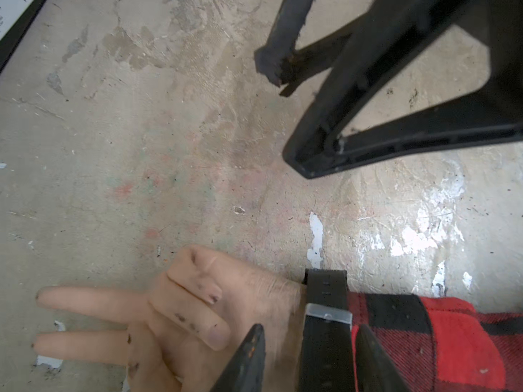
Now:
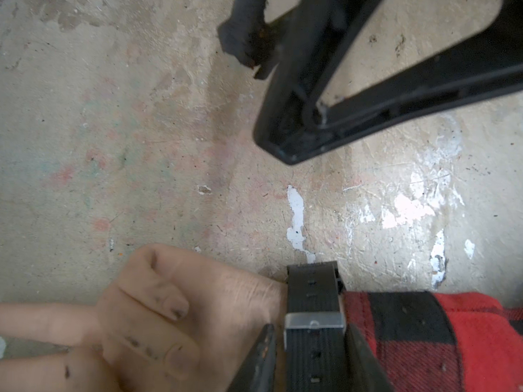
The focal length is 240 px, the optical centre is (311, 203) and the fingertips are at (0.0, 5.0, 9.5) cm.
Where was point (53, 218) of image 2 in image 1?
[112, 225]
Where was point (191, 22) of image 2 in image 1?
[237, 69]
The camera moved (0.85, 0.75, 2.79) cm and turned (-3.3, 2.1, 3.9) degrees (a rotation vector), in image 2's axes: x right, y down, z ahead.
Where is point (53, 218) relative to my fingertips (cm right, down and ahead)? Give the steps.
Match in image 1: (112, 225)
Lens distortion: small
Corrected for the turn = (112, 225) rotated by (3.3, -2.1, -3.9) degrees = (99, 226)
Disparity in x = 99 - 53 = 46 px
Pixels from centre = 99 - 311 = -212 px
Depth = (focal length * move right - pixels from centre * move ahead) / disparity = (240 * 0.85 - (-212) * 2.79) / 46 = (204 - (-591.48)) / 46 = 795.48 / 46 = 17.3 cm
Right of the camera = (x - centre x) * depth / focal length = (53 - 311) * 17.3 / 240 = -18.6 cm
Down from the camera = (y - centre y) * depth / focal length = (218 - 203) * 17.3 / 240 = 1.1 cm
Offset = (right, down, depth) - fingertips = (-18.6, 1.1, 17.3) - (0.0, 5.0, 9.5) = (-18.6, -3.9, 7.8) cm
Would closing now pinch that exact spot? no
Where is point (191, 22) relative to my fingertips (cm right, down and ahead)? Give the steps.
Match in image 1: (237, 69)
Lens distortion: small
Corrected for the turn = (237, 69) rotated by (3.3, -2.1, -3.9) degrees = (215, 54)
Disparity in y = 54 - 22 = 32 px
Pixels from centre = 54 - 203 = -149 px
Depth = (focal length * move down - pixels from centre * move ahead) / disparity = (240 * 0.75 - (-149) * 2.79) / 32 = (180 - (-415.71)) / 32 = 595.71 / 32 = 18.6 cm
Right of the camera: about -9.3 cm
Down from the camera: about -13.1 cm
Offset = (right, down, depth) - fingertips = (-9.3, -13.1, 18.6) - (0.0, 5.0, 9.5) = (-9.3, -18.1, 9.1) cm
Would closing now pinch that exact spot? no
